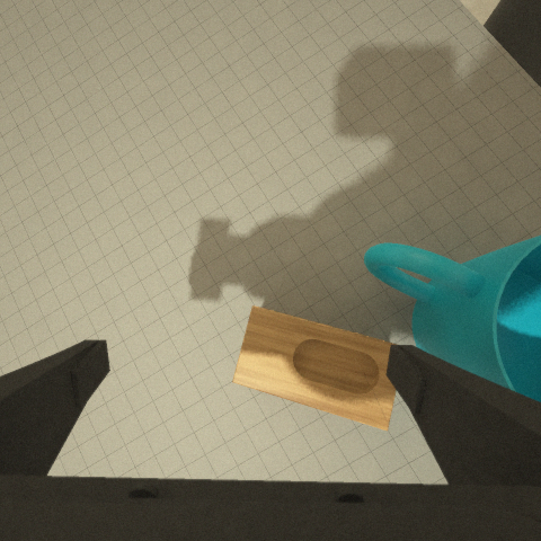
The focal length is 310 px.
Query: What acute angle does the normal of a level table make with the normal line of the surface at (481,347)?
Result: 90°.
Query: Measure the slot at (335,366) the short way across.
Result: 1.8 centimetres.
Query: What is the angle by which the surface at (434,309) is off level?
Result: 87°.
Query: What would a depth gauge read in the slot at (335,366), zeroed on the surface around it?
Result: 0.6 centimetres.
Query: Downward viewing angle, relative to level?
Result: 82°.
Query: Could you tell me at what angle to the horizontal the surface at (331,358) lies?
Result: 0°.
